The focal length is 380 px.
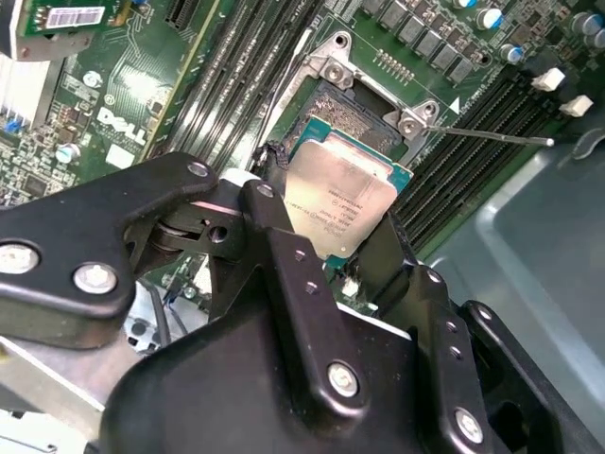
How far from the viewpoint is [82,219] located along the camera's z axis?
0.071 meters

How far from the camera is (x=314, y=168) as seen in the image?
141 mm

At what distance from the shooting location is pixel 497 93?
0.182 m

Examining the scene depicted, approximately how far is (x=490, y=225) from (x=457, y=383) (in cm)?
15.2

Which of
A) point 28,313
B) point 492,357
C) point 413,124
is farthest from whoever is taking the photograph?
point 413,124

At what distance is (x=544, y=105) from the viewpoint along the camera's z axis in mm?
176

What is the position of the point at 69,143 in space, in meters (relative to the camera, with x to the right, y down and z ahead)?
(-0.125, -0.044, 0.201)

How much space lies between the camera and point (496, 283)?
182mm

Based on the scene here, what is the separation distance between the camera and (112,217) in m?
0.075

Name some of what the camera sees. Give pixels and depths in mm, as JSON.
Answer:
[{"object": "cpu", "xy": [342, 199], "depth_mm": 148}]

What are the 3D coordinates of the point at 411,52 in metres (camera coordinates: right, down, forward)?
(0.052, -0.081, 0.177)

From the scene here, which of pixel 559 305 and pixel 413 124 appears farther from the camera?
pixel 413 124

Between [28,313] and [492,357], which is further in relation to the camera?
[492,357]

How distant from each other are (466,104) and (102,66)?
0.599ft

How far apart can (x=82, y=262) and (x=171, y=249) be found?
42 millimetres

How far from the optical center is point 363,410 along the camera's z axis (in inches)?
2.39

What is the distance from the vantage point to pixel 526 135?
7.52 inches

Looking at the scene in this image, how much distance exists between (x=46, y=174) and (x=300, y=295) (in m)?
0.206
